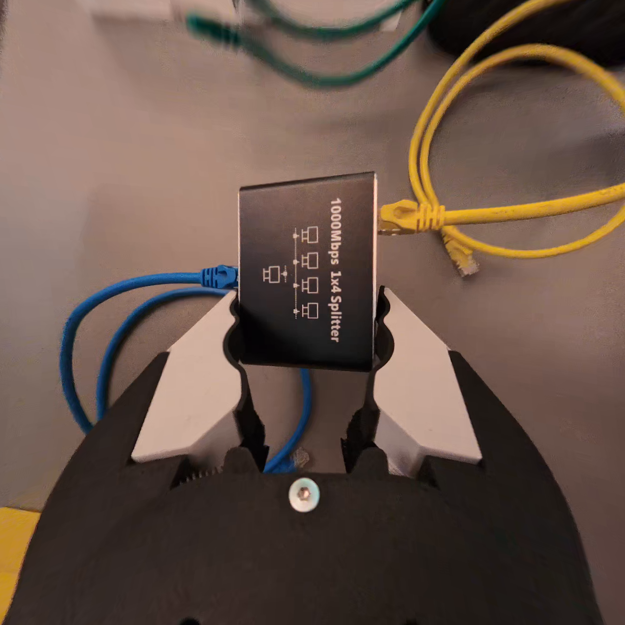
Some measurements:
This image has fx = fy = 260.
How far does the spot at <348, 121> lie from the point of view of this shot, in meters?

0.214m

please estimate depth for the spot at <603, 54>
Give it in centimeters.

19.6cm

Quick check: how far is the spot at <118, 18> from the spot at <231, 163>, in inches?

6.6in

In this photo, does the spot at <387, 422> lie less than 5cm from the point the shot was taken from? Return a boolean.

false

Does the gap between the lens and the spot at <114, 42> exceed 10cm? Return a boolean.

true

